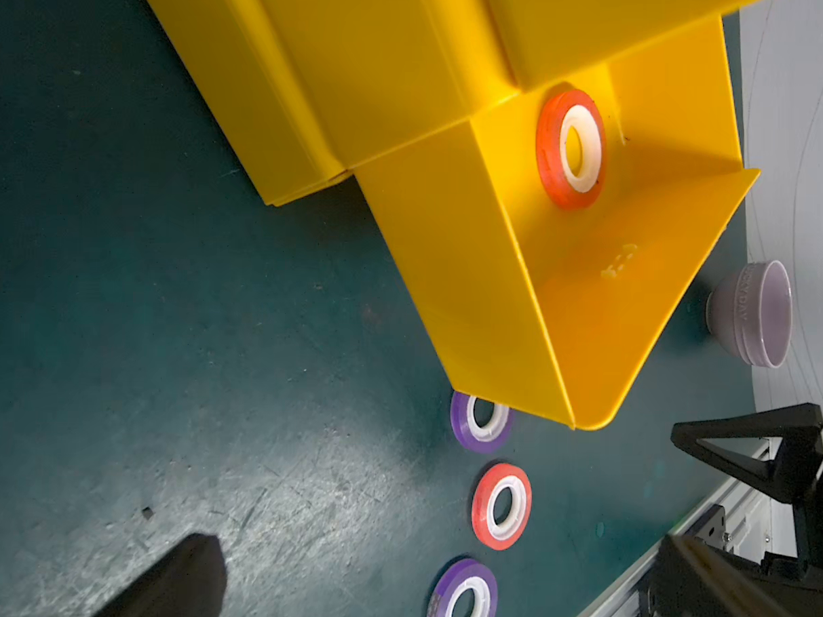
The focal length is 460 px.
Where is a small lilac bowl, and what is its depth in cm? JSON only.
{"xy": [748, 306], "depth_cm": 48.9}
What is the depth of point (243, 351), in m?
0.203
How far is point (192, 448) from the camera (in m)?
0.190
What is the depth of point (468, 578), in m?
0.286
